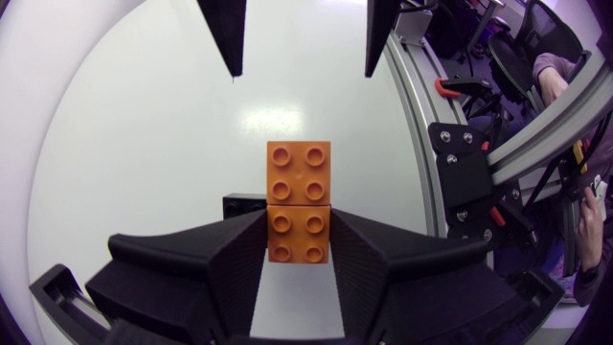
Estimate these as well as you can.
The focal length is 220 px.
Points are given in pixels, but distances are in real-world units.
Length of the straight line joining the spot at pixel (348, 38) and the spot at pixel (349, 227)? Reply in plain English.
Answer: Best guess: 0.357 m.
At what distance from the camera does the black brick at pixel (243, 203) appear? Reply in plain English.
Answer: Depth: 0.129 m.
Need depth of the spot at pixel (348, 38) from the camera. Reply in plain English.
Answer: 0.337 m from the camera.
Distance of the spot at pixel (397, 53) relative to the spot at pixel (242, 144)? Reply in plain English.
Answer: 0.254 m or so.
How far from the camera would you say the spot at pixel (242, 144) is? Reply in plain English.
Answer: It's 0.255 m away.
